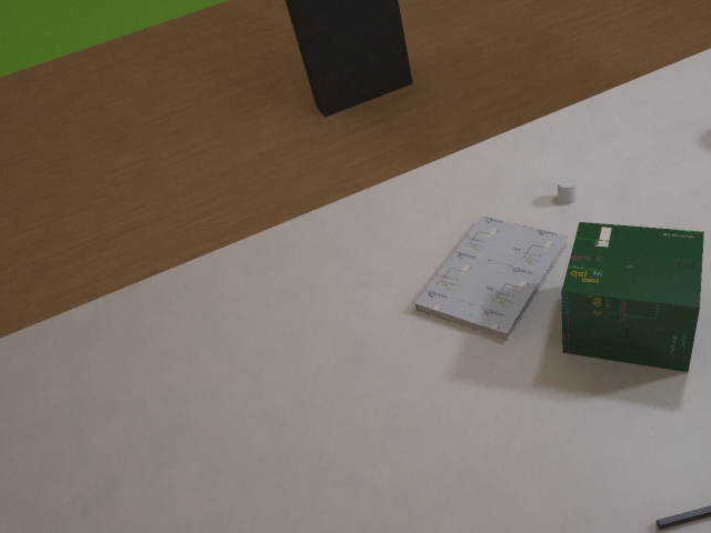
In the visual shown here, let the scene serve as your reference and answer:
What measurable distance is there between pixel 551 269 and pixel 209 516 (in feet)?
1.592

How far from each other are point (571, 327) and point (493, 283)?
0.454ft

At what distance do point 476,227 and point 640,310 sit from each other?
0.980ft

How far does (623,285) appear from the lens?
631 mm

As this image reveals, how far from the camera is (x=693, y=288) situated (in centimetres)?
60.8

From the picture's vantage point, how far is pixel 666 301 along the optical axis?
604mm

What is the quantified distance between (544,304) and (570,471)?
219mm

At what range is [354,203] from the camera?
100.5 cm

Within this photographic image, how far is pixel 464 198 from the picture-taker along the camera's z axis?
0.954 metres

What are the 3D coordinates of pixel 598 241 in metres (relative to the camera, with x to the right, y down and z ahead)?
(0.261, -0.027, 0.685)

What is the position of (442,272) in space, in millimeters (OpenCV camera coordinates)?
(112, 8, 827)

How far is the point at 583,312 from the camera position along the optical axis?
65.1cm

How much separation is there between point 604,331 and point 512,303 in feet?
0.415

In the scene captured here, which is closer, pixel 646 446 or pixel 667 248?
pixel 646 446

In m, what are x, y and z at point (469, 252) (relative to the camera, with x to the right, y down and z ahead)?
(0.150, -0.018, 0.844)

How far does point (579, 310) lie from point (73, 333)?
676 millimetres

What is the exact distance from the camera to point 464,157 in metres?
1.033

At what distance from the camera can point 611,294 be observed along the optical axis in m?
0.626

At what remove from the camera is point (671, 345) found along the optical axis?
635mm
